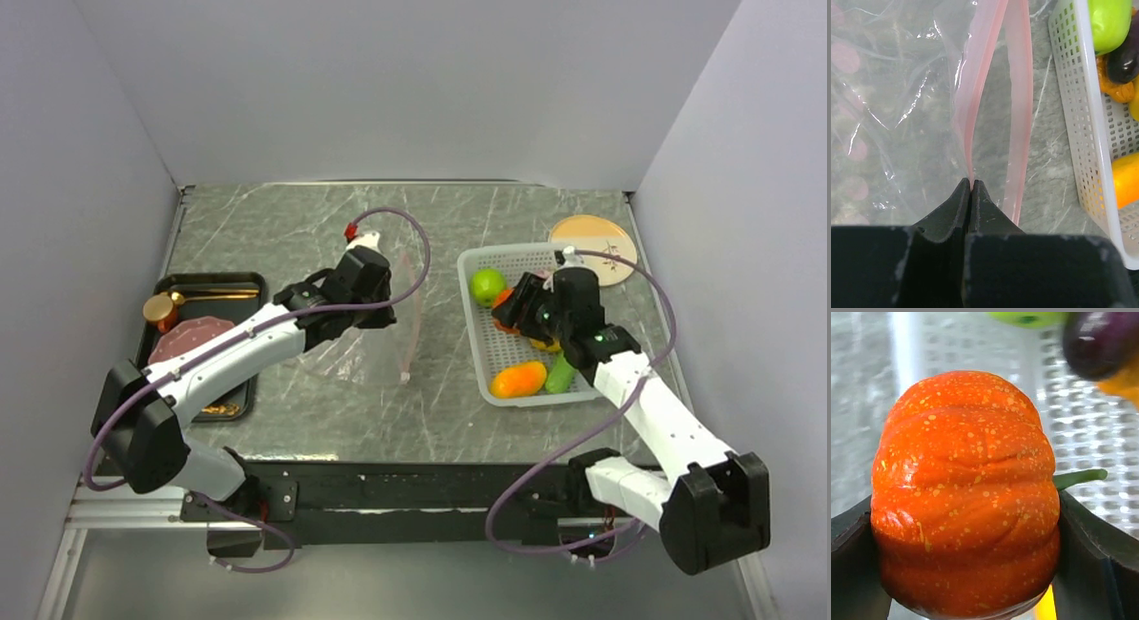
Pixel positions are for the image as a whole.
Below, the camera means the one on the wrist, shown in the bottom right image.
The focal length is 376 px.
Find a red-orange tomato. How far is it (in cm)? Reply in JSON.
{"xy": [966, 493], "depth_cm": 9.4}
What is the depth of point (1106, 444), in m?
0.251
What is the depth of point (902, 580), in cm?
9.6
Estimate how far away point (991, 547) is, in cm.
9.3
